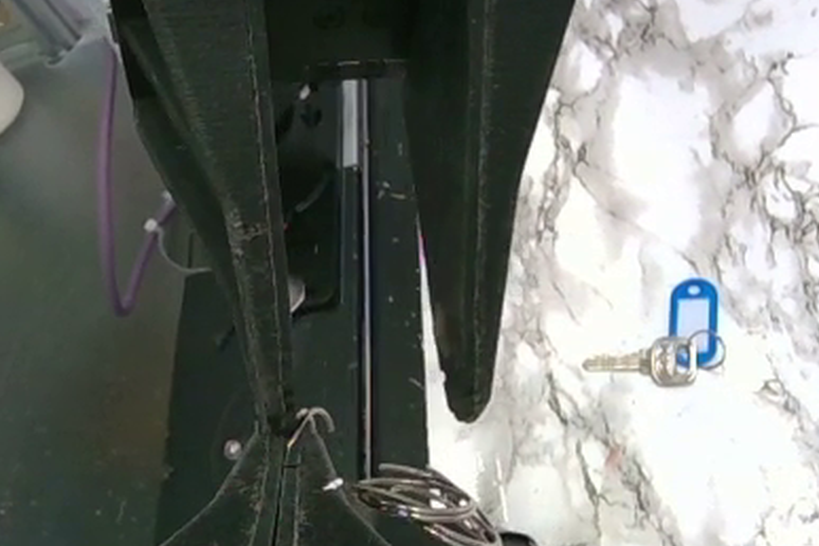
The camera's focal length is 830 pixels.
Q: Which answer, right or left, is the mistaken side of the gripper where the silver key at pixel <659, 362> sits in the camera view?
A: left
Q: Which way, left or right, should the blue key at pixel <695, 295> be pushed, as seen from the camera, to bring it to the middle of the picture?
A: left
